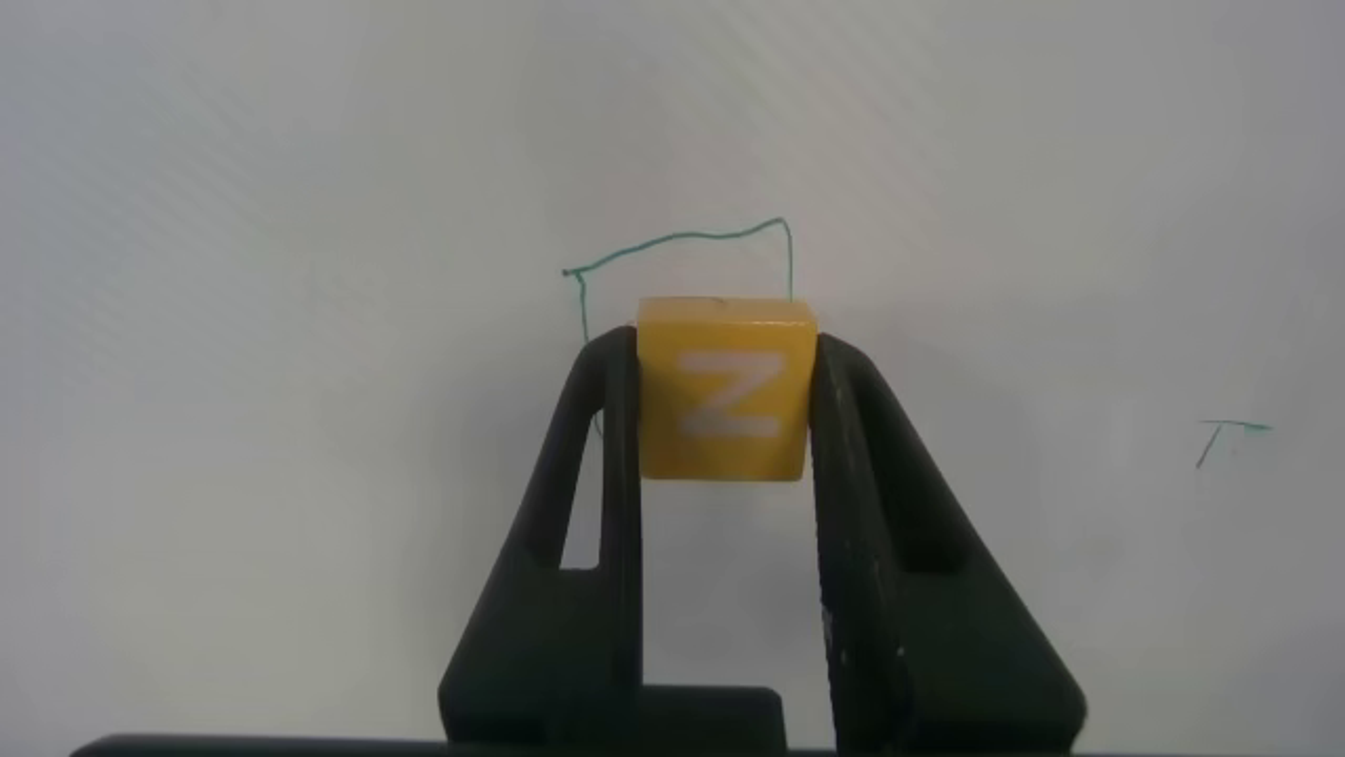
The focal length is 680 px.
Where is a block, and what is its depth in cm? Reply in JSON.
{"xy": [726, 350], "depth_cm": 11.5}
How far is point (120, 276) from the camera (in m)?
0.149
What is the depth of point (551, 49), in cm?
13.5
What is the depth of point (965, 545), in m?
0.084
